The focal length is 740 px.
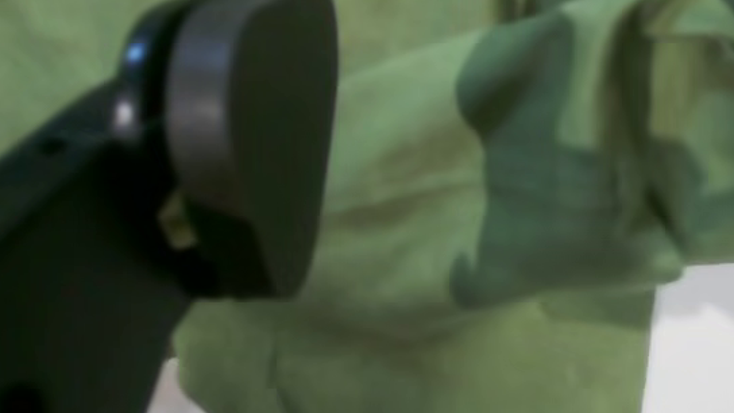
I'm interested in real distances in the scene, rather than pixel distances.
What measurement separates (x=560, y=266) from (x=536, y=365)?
0.04 metres

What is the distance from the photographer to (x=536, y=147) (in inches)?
7.16

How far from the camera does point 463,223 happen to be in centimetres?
20.4

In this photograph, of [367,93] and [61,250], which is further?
[367,93]

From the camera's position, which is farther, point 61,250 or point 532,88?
point 532,88

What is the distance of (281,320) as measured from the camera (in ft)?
0.86

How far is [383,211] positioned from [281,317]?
66 mm

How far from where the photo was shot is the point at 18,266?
7.0 centimetres

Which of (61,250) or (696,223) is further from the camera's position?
(696,223)

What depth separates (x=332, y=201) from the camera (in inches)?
8.71

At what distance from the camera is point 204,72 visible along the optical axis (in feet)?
0.26

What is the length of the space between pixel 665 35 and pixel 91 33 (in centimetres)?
19.2

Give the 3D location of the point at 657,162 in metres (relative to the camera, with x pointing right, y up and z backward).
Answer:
(0.069, 0.010, -0.167)

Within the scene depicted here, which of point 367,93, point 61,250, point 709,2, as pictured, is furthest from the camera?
point 367,93

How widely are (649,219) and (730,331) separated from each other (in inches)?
1.42

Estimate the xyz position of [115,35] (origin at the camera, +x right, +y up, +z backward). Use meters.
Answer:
(-0.079, 0.057, -0.259)

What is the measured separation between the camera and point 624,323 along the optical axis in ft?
0.63

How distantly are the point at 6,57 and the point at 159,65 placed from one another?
24.2 centimetres

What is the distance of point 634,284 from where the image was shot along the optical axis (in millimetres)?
184

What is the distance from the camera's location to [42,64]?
28.6 centimetres

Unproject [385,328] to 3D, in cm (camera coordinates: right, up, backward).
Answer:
(0.7, -3.7, -23.8)

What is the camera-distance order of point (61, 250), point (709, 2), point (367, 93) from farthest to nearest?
point (367, 93) > point (709, 2) > point (61, 250)

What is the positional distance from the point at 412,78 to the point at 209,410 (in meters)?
0.16
